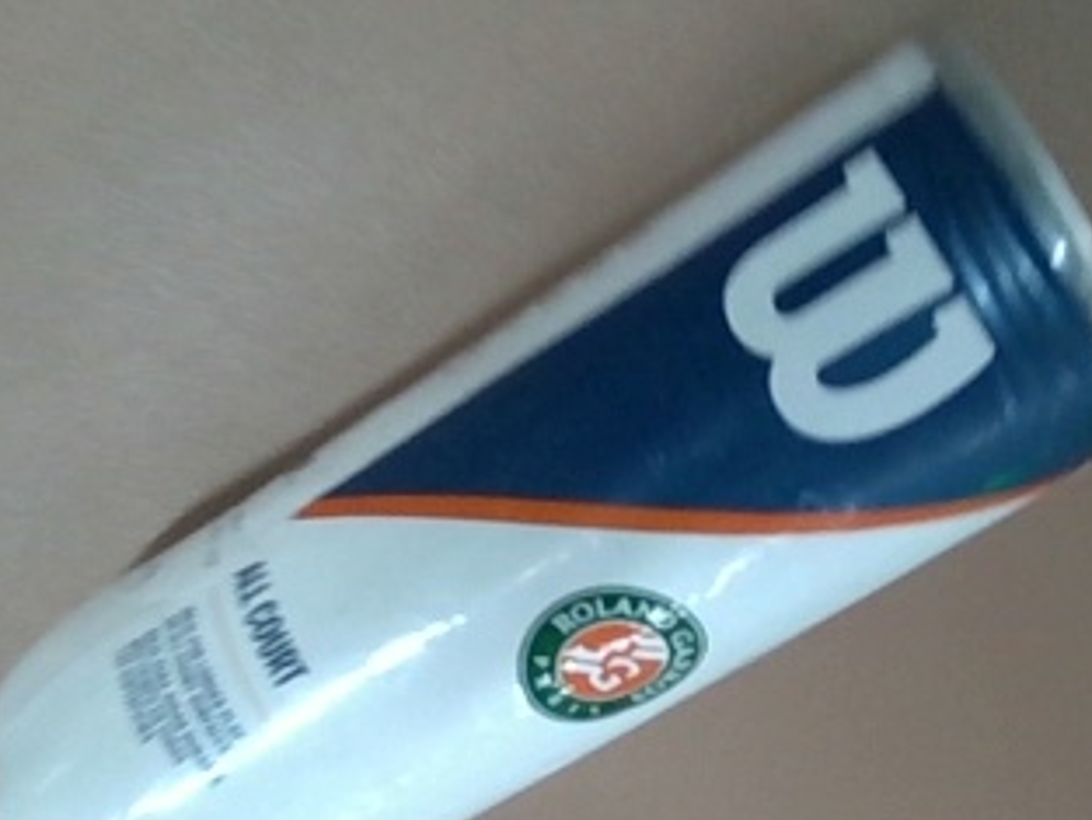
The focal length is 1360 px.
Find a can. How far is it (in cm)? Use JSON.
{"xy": [800, 389], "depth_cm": 19.5}
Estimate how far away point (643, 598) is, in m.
0.21
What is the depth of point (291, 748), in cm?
22.5
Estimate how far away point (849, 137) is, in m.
0.20
